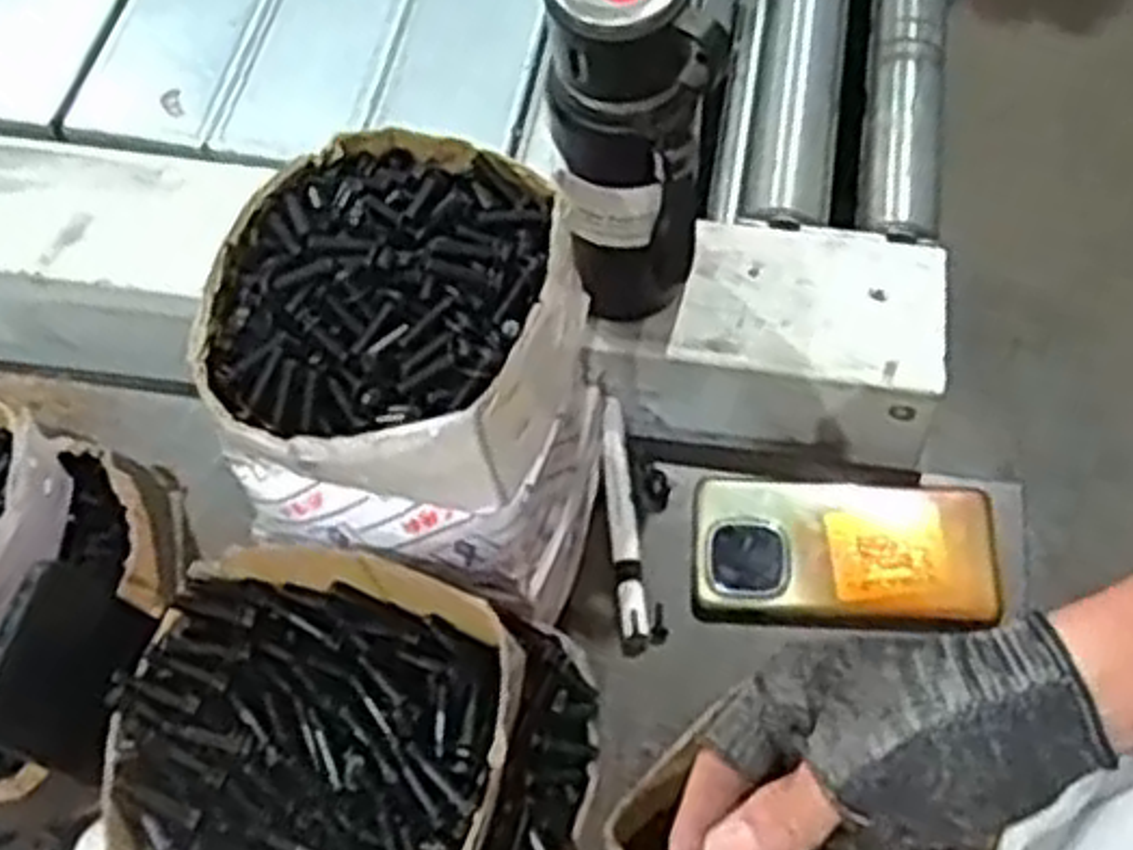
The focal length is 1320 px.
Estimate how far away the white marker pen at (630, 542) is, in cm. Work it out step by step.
Opposite edges: (608, 397), (637, 655)
Actual size parallel to the image plane ~ 14.6 cm
Size in the image = sqrt((637 - 608)**2 + (655 - 397)**2) = 260 px
Depth = focal length * actual size / size in the image = 1320 * 14.6 / 260 = 74.1 cm
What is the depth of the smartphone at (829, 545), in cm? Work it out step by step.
Opposite edges: (693, 550), (1000, 560)
Actual size parallel to the image plane ~ 17.0 cm
Size in the image = sqrt((1000 - 693)**2 + (560 - 550)**2) = 307 px
Depth = focal length * actual size / size in the image = 1320 * 17.0 / 307 = 73.1 cm
